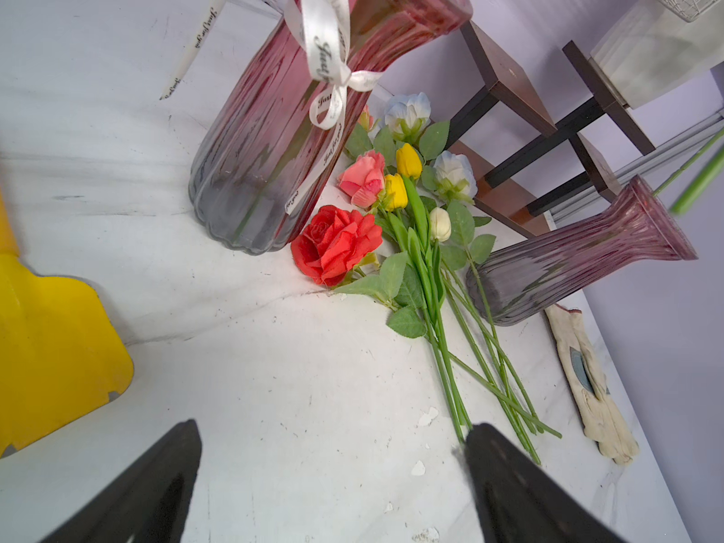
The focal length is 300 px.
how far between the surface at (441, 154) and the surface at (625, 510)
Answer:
approx 22.1 in
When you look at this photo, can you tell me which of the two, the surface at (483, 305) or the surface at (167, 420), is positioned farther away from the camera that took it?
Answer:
I think the surface at (483, 305).
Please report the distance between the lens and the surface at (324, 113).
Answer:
6.3 in from the camera.
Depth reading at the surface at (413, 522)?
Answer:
Around 10.3 in.
